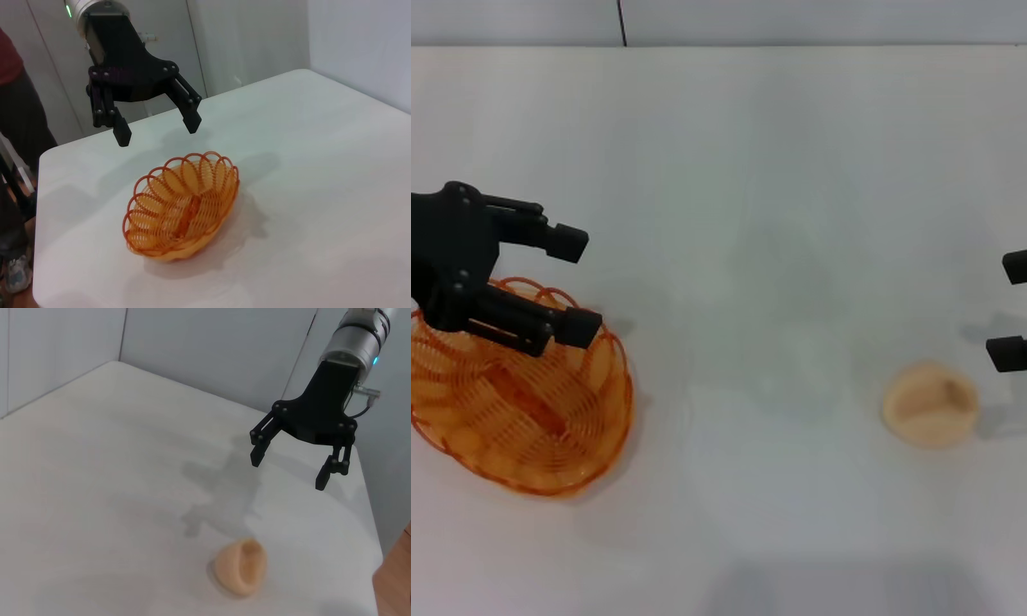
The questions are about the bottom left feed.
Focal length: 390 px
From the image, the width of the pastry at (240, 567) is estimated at 57 mm.
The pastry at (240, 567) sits 441 mm from the camera.
